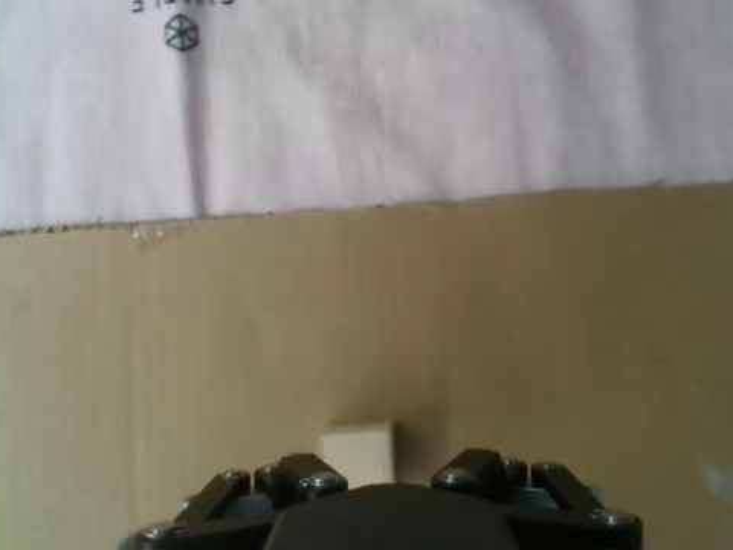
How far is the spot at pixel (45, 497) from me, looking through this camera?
33.3 cm.
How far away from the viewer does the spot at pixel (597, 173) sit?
33.4 cm.
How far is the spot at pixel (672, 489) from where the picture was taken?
31.8 cm.
